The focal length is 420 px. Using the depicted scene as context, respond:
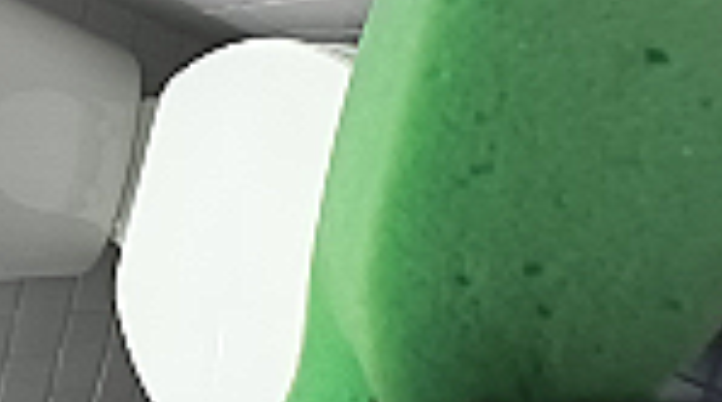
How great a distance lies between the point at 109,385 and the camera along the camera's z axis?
0.80m

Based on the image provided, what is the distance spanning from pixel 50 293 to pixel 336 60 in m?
0.70

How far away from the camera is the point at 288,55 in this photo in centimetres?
32.5

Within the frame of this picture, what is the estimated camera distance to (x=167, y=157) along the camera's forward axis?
446 mm

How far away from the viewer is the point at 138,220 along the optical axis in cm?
47.2

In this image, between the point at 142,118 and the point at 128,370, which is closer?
the point at 142,118

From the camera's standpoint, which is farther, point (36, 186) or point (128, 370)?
point (128, 370)

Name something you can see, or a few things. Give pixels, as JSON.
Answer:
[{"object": "bright green sponge", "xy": [535, 176]}]

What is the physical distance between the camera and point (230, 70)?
378 millimetres

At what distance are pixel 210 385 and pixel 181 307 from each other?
84mm

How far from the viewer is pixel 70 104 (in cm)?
51.7

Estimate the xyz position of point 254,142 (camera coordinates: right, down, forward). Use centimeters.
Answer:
(-9.0, -4.9, 35.5)

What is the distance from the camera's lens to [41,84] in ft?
1.62

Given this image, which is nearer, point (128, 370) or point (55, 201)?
point (55, 201)

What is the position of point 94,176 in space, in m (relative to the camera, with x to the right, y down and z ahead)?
(-0.355, -0.032, 0.549)

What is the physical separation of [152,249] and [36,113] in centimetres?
23.3

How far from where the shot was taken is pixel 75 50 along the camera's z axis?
52.5cm

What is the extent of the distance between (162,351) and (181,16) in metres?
0.47
